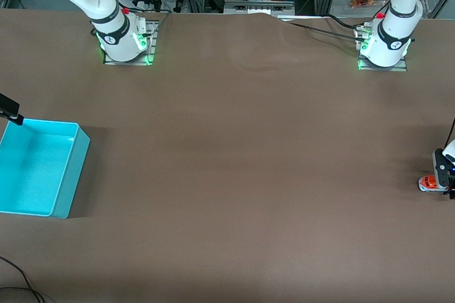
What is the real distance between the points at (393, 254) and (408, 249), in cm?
5.6
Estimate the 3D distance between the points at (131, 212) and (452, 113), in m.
1.218
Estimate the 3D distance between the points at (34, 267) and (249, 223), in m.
0.701
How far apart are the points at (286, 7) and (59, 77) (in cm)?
157.7
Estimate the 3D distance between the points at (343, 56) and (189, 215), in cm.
86.0
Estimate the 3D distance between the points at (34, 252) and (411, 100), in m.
1.427
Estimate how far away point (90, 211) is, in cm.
106.4
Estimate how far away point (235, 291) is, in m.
0.984
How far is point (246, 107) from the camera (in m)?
1.189
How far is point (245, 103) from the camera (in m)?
1.193
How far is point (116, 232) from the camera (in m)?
1.039
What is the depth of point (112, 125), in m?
1.165
